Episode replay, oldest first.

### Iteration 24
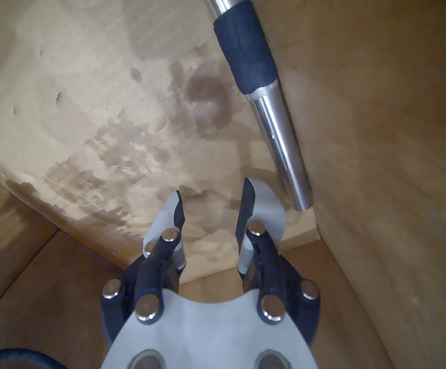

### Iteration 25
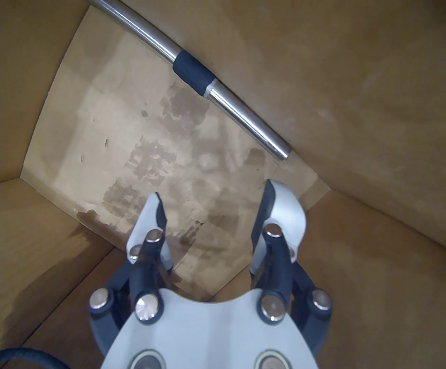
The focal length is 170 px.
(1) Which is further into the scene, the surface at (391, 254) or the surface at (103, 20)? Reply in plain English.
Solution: The surface at (103, 20) is more distant.
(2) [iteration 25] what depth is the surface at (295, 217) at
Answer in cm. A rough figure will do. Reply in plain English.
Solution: 9 cm, roughly.
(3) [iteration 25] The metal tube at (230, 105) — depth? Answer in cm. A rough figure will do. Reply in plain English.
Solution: Somewhere near 14 cm.
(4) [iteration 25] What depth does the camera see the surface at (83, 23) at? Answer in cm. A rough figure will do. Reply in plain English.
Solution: It's 14 cm away.
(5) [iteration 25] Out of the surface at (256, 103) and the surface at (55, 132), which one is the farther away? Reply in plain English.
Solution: The surface at (55, 132) is farther.
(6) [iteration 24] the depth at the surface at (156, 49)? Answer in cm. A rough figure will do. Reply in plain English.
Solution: I'd estimate 9 cm.
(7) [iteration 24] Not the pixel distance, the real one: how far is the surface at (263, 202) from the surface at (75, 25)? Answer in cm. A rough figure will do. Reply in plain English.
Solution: About 14 cm.
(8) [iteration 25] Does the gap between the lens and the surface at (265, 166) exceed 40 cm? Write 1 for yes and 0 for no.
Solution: 0
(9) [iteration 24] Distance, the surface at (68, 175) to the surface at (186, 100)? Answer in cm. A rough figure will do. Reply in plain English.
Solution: approx 11 cm
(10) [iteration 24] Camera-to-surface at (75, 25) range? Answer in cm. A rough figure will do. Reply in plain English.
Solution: 8 cm or so.
